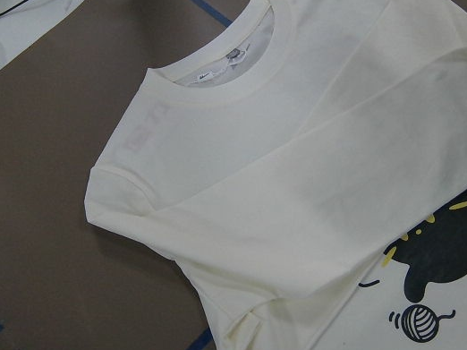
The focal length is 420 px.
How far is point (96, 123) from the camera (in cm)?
46.4
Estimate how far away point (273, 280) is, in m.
0.380
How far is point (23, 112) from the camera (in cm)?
47.8
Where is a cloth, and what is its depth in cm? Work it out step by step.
Location: (272, 170)
Endpoints: (198, 51), (399, 236)
Size in the image = √((399 − 198)² + (236 − 51)²) = 273 px
Actual size ≈ 29.8 cm
Depth = focal length × actual size ÷ size in the image = 420 × 29.8 ÷ 273 = 45.8 cm
